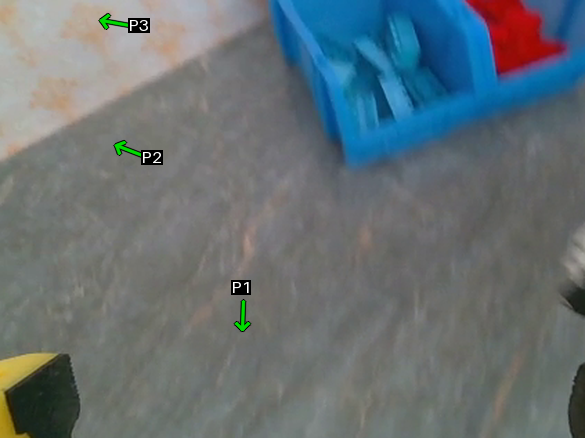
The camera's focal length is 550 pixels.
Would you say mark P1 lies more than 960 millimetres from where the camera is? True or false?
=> False.
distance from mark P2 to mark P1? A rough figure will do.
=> 274 millimetres.
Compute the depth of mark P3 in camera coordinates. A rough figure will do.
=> 597 millimetres.
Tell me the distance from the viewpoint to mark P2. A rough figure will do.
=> 623 millimetres.
